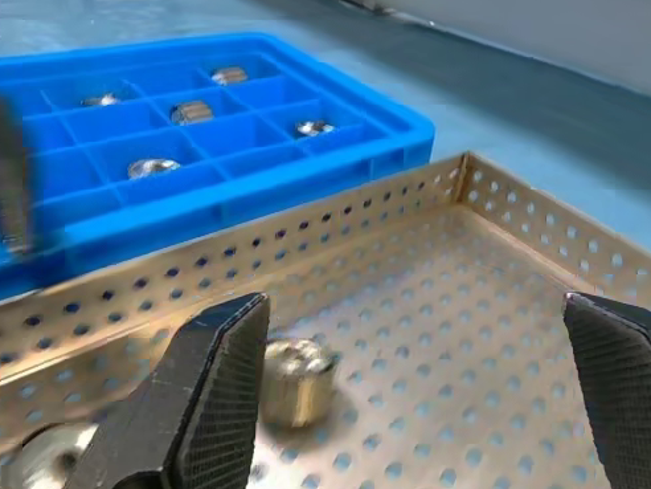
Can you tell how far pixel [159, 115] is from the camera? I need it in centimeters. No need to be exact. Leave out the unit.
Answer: 36
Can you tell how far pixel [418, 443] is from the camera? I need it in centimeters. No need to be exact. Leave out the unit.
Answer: 21
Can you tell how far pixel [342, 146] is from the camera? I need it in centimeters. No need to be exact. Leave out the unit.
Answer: 35
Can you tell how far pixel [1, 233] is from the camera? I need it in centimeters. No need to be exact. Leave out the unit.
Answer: 16
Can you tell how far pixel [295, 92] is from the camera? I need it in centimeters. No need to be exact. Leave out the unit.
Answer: 42
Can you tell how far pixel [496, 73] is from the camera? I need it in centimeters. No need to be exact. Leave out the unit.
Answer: 58
